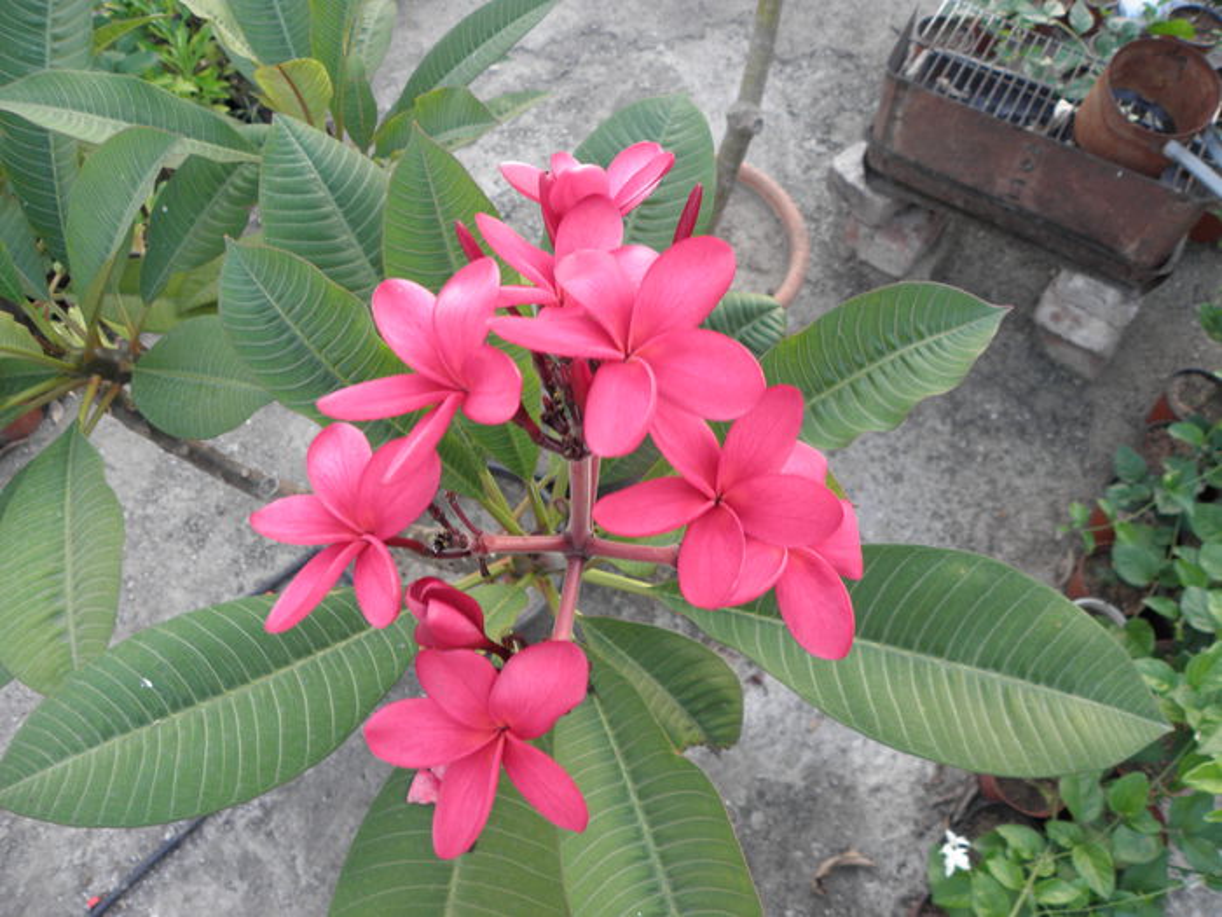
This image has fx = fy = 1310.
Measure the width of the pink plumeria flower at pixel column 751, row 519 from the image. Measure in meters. 0.105m
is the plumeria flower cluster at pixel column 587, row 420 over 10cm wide yes
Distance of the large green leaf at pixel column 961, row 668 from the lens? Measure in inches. 27.9in
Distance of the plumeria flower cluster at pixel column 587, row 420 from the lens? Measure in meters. 0.487m
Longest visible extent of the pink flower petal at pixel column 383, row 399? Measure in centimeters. 5.2cm
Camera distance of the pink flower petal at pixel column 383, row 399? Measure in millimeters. 514mm
